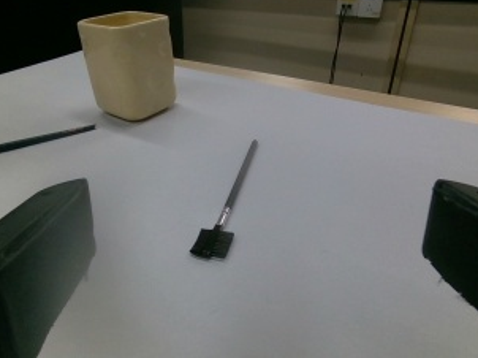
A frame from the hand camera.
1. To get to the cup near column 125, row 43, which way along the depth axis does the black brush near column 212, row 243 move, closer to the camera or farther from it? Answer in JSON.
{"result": "farther"}
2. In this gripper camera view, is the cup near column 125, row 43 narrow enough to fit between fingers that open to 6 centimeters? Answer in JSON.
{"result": false}
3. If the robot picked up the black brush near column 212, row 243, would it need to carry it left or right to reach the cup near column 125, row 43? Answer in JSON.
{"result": "left"}
